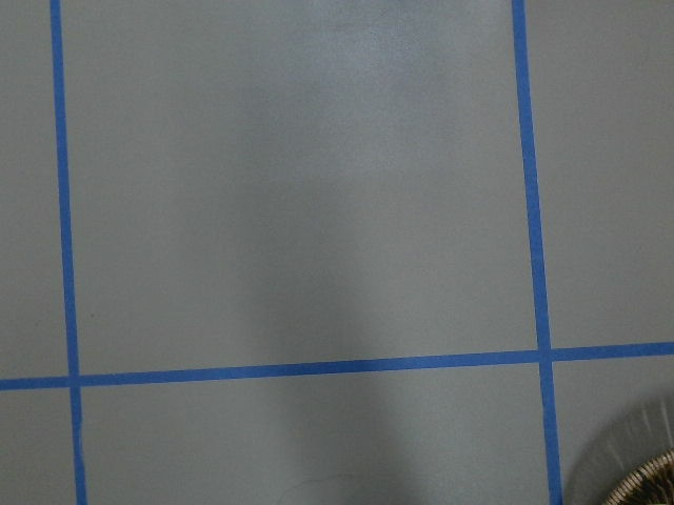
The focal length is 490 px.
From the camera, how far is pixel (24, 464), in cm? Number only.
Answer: 43.3
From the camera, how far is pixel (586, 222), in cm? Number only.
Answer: 38.4
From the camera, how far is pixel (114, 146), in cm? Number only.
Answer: 42.5
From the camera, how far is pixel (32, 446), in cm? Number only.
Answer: 43.2
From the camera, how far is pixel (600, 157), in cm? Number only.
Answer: 38.3
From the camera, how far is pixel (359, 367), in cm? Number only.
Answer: 40.3
